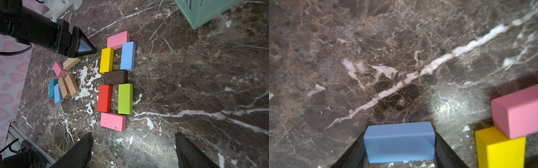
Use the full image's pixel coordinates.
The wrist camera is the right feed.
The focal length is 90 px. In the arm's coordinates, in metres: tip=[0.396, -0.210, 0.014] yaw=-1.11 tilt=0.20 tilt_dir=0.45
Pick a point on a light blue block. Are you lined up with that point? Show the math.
Light blue block: at (399, 142)
Going straight down, the gripper lands at: (400, 136)
Offset right in the image ≈ -0.001 m
Offset up in the image ≈ 0.009 m, ignoring height (the point only appears below the landing spot because of the viewpoint)
Image right, in the arm's axes = (cos(yaw), sin(yaw)) = (cos(-1.11), sin(-1.11)) = (0.445, -0.896)
Image up, in the arm's axes = (-sin(yaw), cos(yaw)) = (0.896, 0.445)
Move = offset right * image right + offset up * image up = -0.001 * (0.445, -0.896) + 0.009 * (0.896, 0.445) = (0.008, 0.005) m
New position = tip + move = (0.396, -0.210) + (0.008, 0.005) = (0.404, -0.205) m
Length of the move = sqrt(0.008^2 + 0.005^2) = 0.009 m
Lined up (within 0.02 m)? 0.009 < 0.02, so yes
